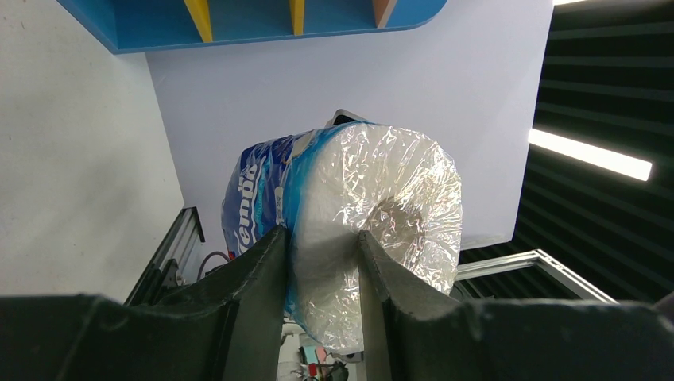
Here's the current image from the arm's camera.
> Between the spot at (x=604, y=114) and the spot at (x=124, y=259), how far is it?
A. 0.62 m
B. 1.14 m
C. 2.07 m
C
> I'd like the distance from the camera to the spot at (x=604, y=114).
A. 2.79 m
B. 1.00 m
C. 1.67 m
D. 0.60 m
C
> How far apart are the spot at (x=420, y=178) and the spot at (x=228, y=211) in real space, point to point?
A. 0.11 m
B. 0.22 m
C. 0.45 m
A
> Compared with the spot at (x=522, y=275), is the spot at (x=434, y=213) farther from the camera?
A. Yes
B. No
B
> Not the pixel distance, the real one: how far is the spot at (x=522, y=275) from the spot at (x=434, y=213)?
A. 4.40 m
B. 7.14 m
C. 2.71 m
C
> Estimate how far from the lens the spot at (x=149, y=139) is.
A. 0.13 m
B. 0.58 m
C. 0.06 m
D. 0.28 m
B
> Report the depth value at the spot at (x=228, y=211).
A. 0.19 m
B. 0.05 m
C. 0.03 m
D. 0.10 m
A
